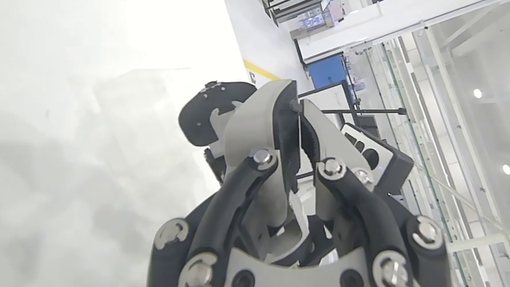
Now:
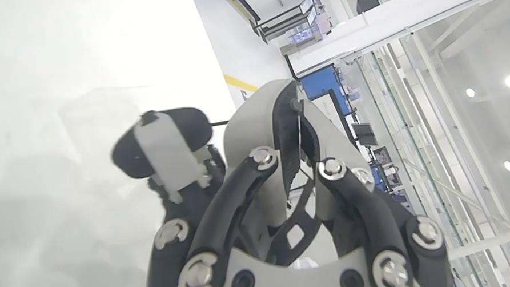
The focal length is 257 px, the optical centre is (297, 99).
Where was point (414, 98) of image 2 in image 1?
[420, 94]
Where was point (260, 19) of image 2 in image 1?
[272, 0]
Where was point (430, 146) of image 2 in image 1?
[430, 142]
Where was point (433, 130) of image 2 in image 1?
[435, 127]
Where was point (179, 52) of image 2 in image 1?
[203, 33]
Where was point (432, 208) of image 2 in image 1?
[425, 204]
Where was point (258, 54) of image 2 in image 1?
[269, 36]
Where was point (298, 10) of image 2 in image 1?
out of view
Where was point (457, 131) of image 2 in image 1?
[459, 129]
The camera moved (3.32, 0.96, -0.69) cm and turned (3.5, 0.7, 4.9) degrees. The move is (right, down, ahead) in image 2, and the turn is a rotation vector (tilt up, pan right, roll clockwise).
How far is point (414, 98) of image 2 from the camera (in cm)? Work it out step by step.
In image 1: (420, 94)
Lens distortion: small
Without the rotation = (420, 94) rotated by (-3.5, -0.7, -4.9) degrees = (416, 99)
Parallax in x = 416 - 414 = 2 px, too small to triangulate
Depth ≈ 533.9 cm
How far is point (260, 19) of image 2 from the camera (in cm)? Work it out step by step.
In image 1: (272, 0)
Lens distortion: small
Without the rotation = (272, 0) rotated by (-3.5, -0.7, -4.9) degrees = (262, 20)
Parallax in x = 262 - 260 = 2 px, too small to triangulate
Depth ≈ 387.8 cm
